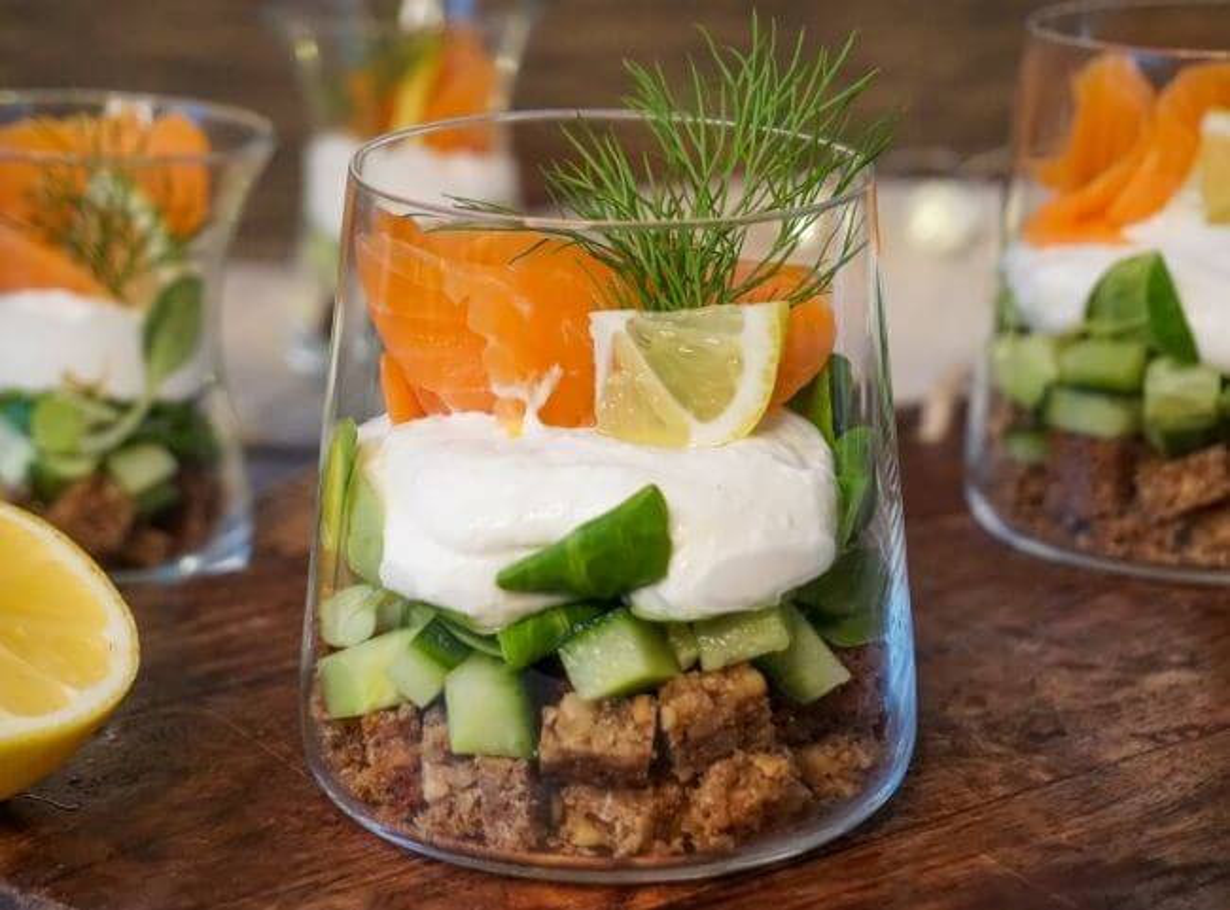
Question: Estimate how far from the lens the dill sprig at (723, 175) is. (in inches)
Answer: 19.5 in

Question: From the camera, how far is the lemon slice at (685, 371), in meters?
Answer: 0.457 m

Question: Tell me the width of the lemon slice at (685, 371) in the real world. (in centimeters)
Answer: 2.8 cm

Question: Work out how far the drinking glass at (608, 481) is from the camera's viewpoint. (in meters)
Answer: 0.447 m

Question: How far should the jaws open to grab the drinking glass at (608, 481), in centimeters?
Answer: 8.9 cm

